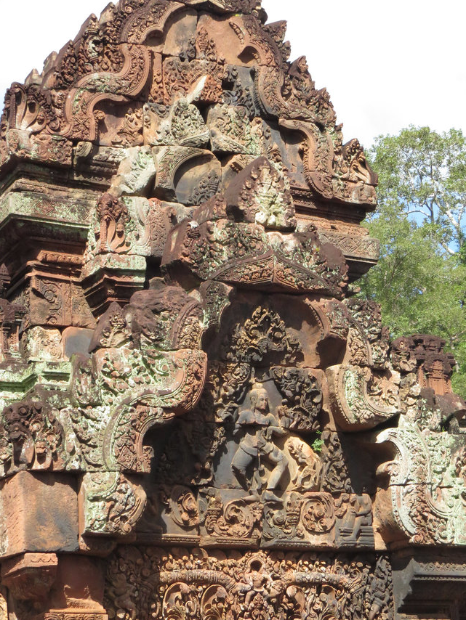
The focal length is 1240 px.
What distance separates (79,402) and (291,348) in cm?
184

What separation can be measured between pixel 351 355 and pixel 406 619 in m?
2.00

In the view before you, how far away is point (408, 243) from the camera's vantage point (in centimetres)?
2221

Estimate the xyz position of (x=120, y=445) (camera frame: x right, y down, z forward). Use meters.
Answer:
(-0.73, 0.87, 8.00)

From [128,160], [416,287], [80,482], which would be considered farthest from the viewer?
[416,287]

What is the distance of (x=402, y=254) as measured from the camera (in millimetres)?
22347

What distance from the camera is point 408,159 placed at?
2523cm

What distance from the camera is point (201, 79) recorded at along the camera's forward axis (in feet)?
32.9

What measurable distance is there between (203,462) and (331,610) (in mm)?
1469

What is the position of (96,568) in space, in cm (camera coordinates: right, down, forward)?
(-90, 169, 812)

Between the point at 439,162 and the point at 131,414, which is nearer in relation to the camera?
the point at 131,414

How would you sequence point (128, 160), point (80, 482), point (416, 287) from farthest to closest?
point (416, 287)
point (128, 160)
point (80, 482)

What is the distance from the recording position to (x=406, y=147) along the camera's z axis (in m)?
25.1

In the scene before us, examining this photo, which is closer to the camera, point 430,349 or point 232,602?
point 232,602

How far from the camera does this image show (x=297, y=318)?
9.26 metres

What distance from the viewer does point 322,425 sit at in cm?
932

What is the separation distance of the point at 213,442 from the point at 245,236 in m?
1.49

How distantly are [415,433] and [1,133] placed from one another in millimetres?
3933

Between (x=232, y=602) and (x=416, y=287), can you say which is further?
(x=416, y=287)

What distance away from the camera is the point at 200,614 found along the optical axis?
8518mm

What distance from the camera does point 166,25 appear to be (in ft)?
33.4

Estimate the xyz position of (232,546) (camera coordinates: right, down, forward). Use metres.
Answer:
(-0.01, 1.67, 8.77)

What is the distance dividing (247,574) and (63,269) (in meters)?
2.67
